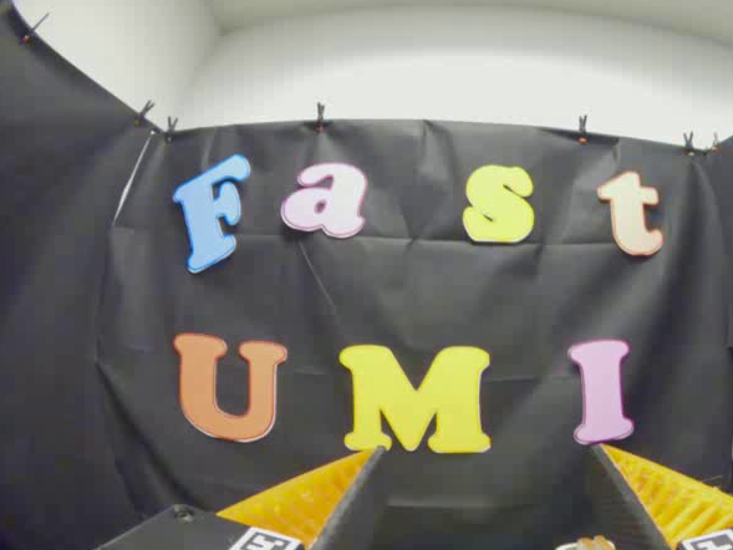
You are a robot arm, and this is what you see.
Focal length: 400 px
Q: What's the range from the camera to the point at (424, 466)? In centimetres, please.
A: 84.2 cm
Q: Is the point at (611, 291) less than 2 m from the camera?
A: yes
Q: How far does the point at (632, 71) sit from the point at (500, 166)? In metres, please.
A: 1.483 m
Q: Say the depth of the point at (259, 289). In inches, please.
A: 40.2 in
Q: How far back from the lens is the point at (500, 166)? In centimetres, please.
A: 107.1 cm
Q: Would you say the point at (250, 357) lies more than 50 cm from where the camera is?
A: yes
